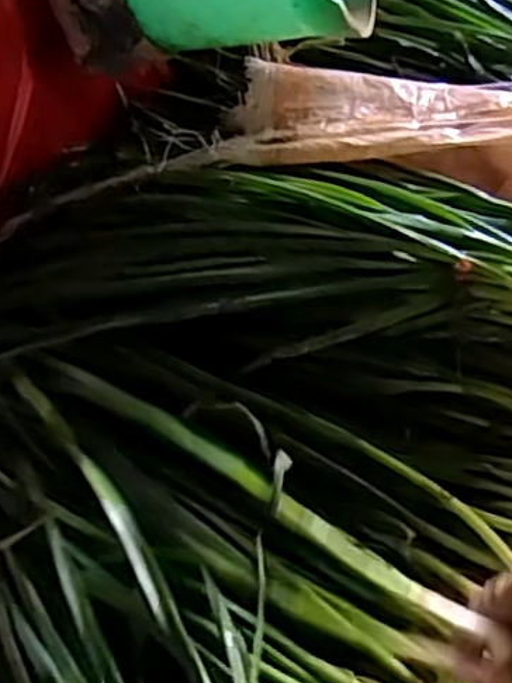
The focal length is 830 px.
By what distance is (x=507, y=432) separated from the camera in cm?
56.7

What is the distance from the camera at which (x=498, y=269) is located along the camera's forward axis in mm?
549

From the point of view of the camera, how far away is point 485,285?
552 mm

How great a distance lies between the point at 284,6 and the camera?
2.177 ft

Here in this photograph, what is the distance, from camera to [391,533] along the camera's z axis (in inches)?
21.42

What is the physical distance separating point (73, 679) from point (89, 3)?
0.49m

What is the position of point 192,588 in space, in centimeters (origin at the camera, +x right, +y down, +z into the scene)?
(-3.6, 14.7, 53.5)

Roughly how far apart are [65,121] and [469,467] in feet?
1.73

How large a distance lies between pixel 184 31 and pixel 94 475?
0.40m

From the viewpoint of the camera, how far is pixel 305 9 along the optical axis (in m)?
0.66

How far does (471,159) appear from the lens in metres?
0.71

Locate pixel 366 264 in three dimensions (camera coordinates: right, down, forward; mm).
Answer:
(79, -56, 581)

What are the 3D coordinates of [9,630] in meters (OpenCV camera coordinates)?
(-0.138, 0.162, 0.517)

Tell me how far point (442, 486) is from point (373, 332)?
0.369 ft

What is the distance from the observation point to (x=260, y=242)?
2.019 feet

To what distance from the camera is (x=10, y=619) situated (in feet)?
1.72

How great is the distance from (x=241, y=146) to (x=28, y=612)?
38.3cm

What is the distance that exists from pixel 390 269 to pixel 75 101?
0.42 metres
